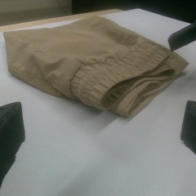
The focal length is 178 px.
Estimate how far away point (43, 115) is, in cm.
20.3
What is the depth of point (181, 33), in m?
0.247
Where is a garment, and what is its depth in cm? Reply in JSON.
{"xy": [87, 61], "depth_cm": 22.2}
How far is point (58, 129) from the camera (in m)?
0.189
